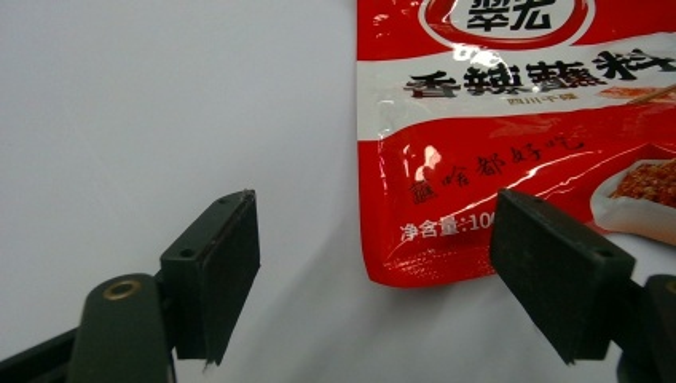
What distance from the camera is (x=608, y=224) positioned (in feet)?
0.351

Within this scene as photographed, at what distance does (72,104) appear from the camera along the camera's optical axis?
20.0cm

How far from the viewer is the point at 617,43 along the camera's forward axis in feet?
0.527

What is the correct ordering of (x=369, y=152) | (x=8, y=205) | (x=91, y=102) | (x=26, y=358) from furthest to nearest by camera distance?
(x=91, y=102) > (x=8, y=205) > (x=369, y=152) > (x=26, y=358)

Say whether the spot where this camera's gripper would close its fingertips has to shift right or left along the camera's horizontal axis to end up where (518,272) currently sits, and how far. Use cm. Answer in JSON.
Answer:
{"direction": "right", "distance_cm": 3.2}

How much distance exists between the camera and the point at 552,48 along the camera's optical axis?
166mm

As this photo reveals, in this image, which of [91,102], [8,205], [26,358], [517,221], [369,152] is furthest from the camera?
[91,102]

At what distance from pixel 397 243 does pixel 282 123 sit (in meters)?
0.097

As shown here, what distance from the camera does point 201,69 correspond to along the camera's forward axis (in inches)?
7.85

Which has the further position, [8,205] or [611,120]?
[8,205]

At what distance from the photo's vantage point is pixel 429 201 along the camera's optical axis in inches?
4.32

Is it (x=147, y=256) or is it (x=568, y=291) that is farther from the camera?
(x=147, y=256)

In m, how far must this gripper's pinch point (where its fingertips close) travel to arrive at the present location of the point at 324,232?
0.029

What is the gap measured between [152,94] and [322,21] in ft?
0.352

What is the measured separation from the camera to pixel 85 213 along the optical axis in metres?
0.158

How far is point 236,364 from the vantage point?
0.116m

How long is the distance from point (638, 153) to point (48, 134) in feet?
0.864

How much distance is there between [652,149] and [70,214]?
22.6cm

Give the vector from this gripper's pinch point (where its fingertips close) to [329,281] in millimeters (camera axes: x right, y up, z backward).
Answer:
(-13, -25, -13)

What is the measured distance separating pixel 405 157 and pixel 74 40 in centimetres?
24.9

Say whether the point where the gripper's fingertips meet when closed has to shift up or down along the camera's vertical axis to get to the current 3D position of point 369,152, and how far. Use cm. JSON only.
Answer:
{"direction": "up", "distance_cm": 2.2}

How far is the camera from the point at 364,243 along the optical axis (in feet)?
0.352

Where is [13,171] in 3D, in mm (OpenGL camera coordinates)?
(-168, 10, -178)

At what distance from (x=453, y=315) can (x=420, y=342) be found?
14 mm

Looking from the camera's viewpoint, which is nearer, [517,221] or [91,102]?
[517,221]

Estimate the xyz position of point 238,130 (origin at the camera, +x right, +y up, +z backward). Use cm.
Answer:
(-4.9, 3.0, -17.1)

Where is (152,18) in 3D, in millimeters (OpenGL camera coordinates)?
(-128, 119, -235)
